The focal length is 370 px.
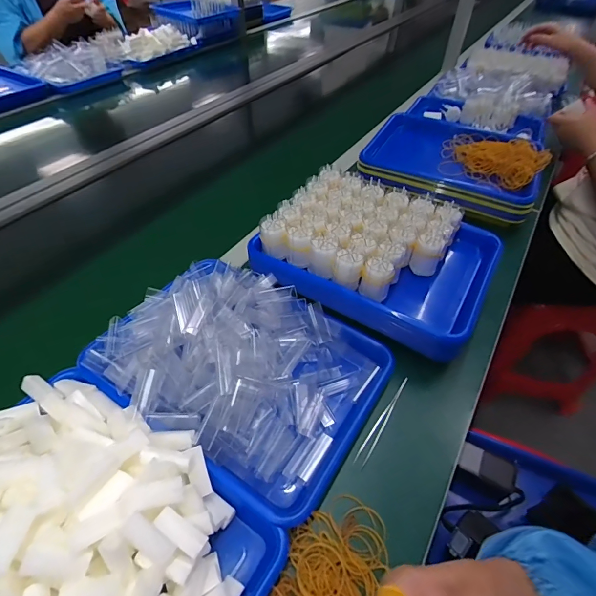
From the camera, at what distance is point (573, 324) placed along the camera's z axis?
41.36 inches

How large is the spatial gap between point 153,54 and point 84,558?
1.644m

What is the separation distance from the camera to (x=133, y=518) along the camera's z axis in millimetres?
293

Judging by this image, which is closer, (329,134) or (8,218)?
(8,218)

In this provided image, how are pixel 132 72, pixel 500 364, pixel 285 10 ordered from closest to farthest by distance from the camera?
pixel 500 364 → pixel 132 72 → pixel 285 10

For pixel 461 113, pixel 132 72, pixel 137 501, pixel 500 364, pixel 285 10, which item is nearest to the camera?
pixel 137 501

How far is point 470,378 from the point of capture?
0.489 metres

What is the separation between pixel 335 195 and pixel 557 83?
1249 mm

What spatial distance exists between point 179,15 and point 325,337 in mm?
1783

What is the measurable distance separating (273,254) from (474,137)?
0.660 meters

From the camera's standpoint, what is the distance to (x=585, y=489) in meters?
0.642

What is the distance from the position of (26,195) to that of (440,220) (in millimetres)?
828

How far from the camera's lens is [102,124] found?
6.489 ft

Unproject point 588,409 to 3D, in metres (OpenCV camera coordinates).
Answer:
(0.897, 0.343, 1.151)

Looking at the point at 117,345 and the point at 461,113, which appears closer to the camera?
the point at 117,345

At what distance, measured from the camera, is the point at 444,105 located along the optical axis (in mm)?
1116

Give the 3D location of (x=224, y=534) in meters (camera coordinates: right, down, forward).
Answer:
(-0.071, 0.228, 0.361)

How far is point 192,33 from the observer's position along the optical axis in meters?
1.604

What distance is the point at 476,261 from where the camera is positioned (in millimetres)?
608

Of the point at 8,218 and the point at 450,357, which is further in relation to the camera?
the point at 8,218

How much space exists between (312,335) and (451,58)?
4.936 ft

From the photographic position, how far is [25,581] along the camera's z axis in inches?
10.92

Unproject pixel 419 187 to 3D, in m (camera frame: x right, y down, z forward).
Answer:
(0.223, -0.203, 0.685)
